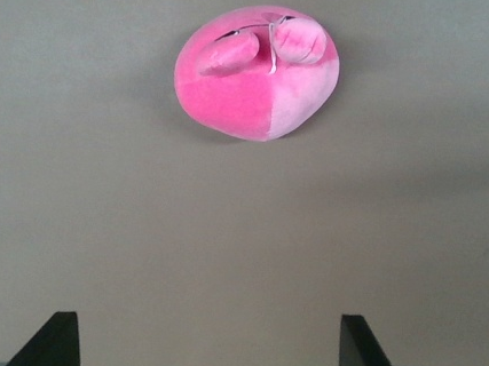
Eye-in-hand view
> How far ahead of the fingertips is the toy at (257, 71), measured along the gripper's pointing direction in inches? Round it.
The toy at (257, 71) is 11 in ahead.
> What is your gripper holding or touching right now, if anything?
My gripper isn't holding anything.
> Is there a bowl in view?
No, there isn't.
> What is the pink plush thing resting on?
A plain grey surface.
> To line the hand up with the toy at (257, 71), how far left or right, and how far up or down in inches? Round it.
The move is 1 in right and 5 in up.
